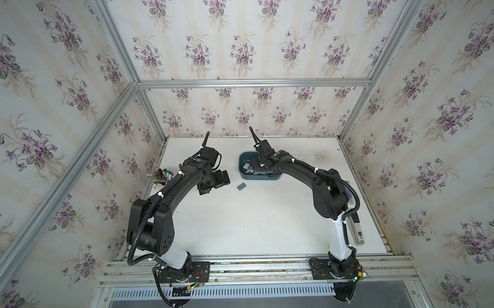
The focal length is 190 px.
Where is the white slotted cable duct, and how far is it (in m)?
(121, 294), 0.694 m
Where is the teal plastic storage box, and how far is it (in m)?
(246, 172), 1.028 m
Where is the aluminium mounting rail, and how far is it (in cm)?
(262, 270), 75.4 cm
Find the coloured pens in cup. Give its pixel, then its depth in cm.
(159, 177), 88.7 cm
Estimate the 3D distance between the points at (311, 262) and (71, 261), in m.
0.84
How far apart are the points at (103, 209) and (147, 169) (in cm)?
35.1
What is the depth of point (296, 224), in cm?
86.5
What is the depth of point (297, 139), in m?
1.23
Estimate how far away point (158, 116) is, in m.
1.12
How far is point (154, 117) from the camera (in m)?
1.09
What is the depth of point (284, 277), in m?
0.73
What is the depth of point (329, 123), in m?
1.19
